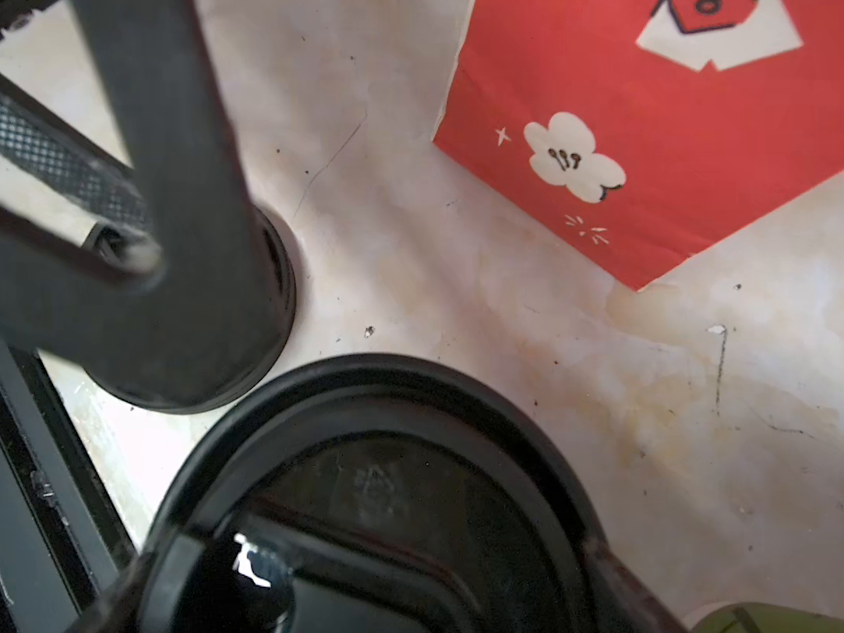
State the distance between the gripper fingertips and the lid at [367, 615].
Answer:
Approx. 17 mm
